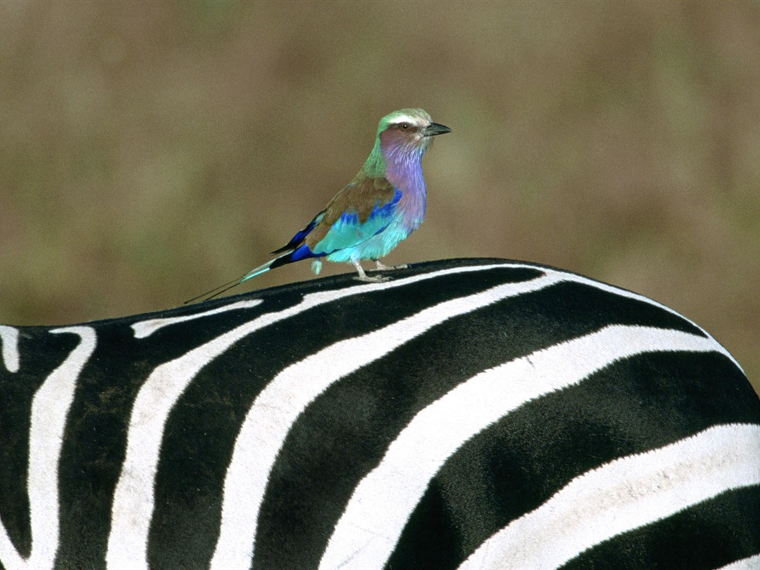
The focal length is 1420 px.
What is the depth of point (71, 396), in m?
1.218
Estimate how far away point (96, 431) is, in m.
1.202
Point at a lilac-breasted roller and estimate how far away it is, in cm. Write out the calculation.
Position in the image: (367, 204)
Opposite edges: (194, 300), (444, 127)
Apparent size = √((444 - 194)² + (300 - 127)²) = 304 px
True size ≈ 32.0 cm
Distance = focal length × true size / apparent size = 1420 × 32.0 / 304 = 149.5 cm
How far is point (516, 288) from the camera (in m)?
1.244
